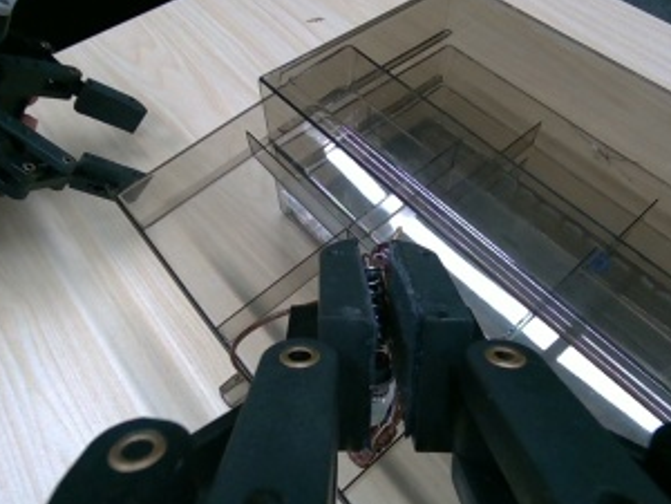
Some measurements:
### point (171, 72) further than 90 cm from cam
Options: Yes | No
No

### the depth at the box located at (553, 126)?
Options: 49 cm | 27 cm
27 cm

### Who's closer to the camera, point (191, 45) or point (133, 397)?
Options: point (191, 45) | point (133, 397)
point (133, 397)

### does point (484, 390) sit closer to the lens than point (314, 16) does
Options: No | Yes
Yes

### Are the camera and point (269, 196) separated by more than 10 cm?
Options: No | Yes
Yes

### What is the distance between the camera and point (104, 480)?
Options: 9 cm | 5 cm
5 cm

